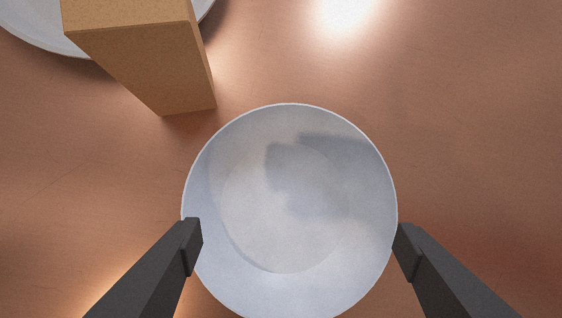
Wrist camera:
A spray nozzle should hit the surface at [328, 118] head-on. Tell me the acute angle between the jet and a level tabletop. 8°.
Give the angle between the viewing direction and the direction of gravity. 11°.
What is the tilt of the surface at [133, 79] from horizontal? 90°.
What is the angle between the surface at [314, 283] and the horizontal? 46°.
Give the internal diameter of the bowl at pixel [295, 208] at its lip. 0.164 m.
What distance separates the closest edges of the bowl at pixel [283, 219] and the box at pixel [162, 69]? 0.030 m.
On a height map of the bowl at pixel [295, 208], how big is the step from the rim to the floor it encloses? 0.041 m.
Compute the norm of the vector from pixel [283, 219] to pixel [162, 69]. 0.153 m.
